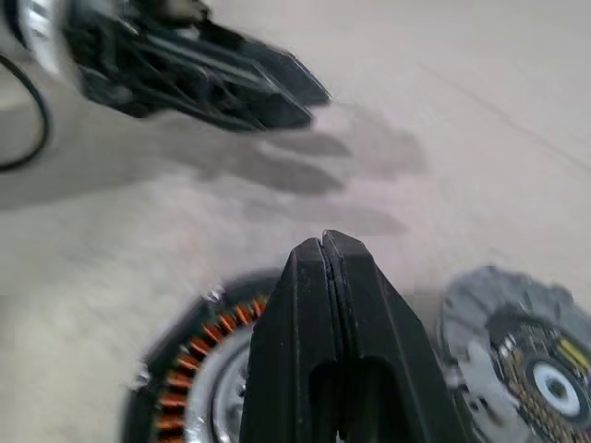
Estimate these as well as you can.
- From this vantage point, how far off is point (344, 150)? (Unit: cm)
= 23.8
- From this vantage point, how far off is point (198, 169)? (Unit: cm)
= 22.0
- From this vantage point, how far off is point (349, 137)? (Unit: cm)
= 24.8
